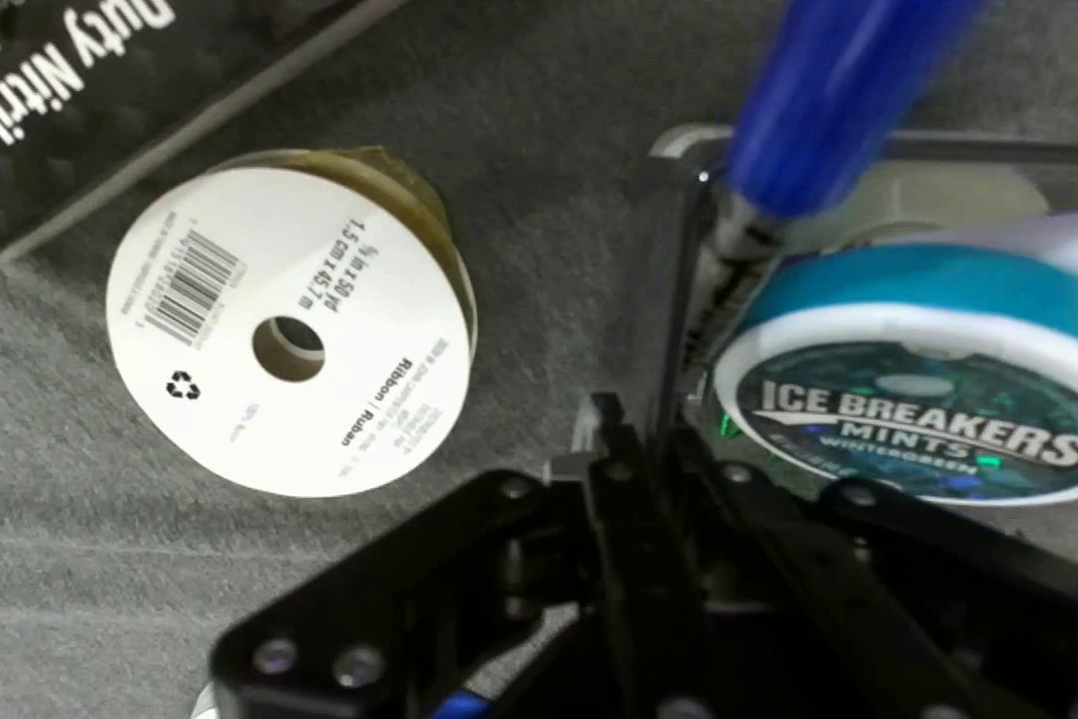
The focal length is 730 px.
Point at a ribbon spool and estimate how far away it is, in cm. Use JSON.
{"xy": [319, 286], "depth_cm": 19.5}
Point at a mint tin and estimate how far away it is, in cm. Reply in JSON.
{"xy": [929, 410], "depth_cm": 14.7}
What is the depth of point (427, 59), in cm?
18.8
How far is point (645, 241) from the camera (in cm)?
20.7
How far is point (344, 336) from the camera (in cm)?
20.2
